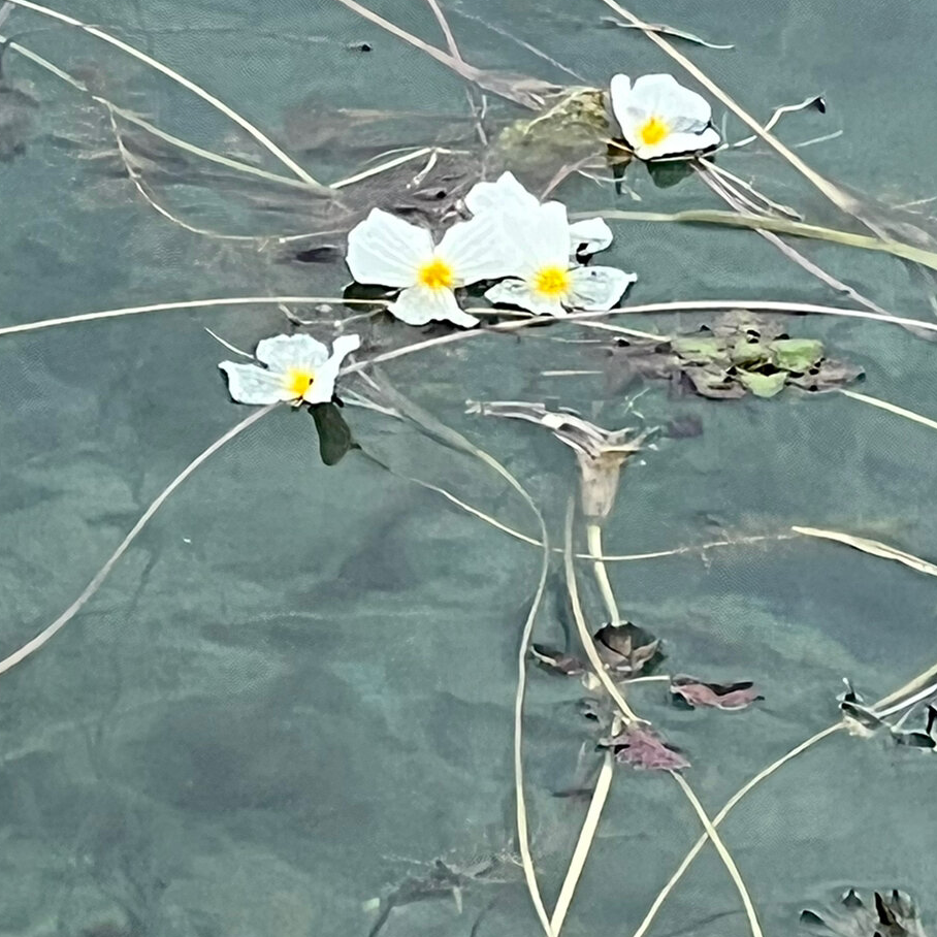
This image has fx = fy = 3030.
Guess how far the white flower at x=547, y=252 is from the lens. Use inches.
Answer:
About 25.5 in.
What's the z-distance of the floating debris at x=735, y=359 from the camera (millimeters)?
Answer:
About 641 mm.
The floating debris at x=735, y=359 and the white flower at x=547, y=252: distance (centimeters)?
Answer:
About 4.6 cm.
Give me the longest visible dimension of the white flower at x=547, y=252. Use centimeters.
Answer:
About 3.9 cm.
